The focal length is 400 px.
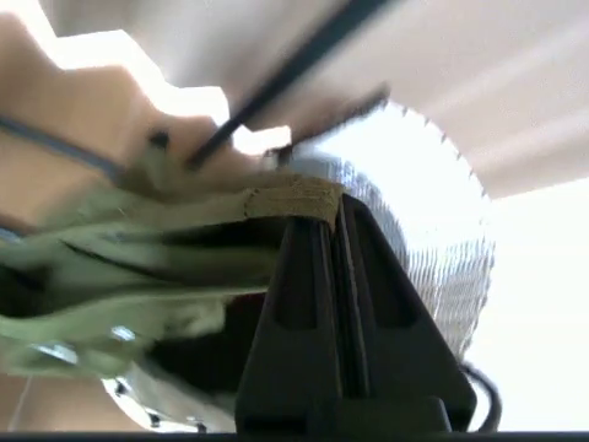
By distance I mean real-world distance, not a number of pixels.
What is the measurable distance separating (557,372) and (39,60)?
108.5cm

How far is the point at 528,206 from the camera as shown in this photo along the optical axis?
91.9 centimetres

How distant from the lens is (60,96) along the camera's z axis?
2.056ft

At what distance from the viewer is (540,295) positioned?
85.3cm

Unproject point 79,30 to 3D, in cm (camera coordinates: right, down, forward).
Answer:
(-34.9, -31.0, 64.7)

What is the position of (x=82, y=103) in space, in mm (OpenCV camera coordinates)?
(-343, -190, 649)

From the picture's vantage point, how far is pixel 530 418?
2.622 ft

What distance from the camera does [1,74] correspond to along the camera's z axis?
579 millimetres

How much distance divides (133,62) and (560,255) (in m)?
0.935

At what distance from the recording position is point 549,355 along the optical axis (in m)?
0.809

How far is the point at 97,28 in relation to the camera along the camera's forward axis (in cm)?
66.4

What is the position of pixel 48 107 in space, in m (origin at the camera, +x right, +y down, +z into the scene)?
(-0.376, -0.174, 0.611)

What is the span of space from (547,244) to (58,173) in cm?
96.5

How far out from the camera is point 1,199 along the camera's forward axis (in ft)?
1.869

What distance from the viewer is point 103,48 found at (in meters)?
0.674

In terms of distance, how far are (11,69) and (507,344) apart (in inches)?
41.61

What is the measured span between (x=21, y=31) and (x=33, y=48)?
0.094 ft

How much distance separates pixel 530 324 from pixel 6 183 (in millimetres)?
1004
